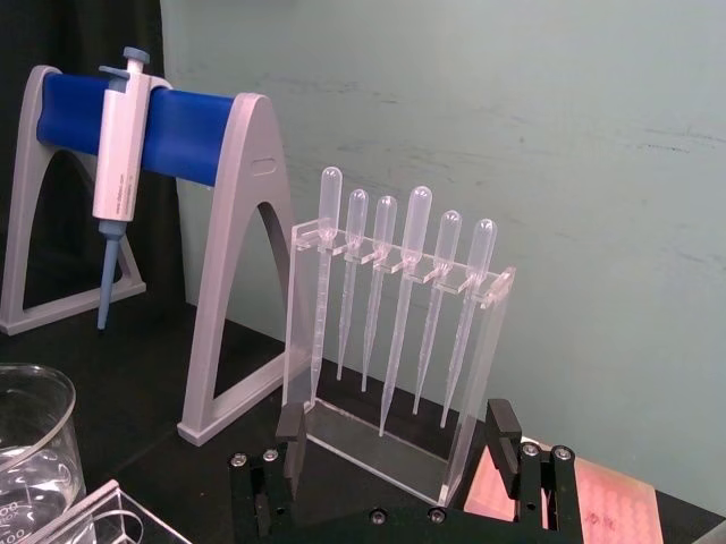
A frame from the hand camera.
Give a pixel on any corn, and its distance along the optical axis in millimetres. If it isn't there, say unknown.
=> unknown
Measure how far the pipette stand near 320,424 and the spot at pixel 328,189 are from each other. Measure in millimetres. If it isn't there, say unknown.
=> 212 millimeters.
